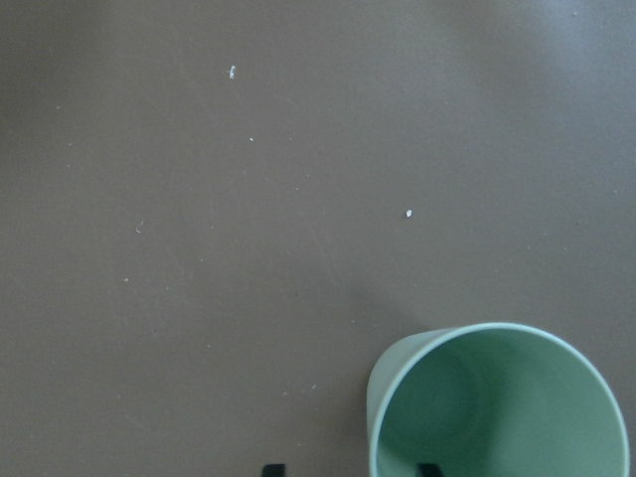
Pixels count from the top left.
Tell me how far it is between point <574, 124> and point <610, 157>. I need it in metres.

About 0.025 metres.

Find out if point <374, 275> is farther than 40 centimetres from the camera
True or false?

False.

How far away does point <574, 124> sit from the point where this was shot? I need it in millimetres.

Close to 245 millimetres.

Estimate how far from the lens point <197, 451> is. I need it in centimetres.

Roughly 20.6 centimetres from the viewpoint.

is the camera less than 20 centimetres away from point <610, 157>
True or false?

False.

